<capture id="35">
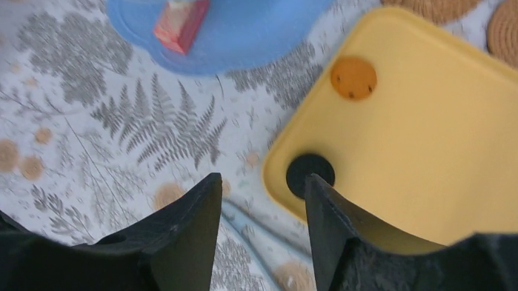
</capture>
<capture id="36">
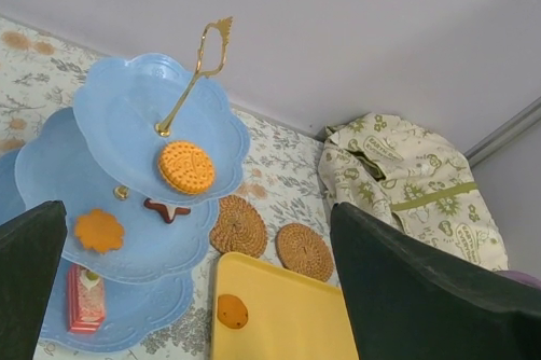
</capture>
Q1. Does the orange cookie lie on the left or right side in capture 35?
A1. Right

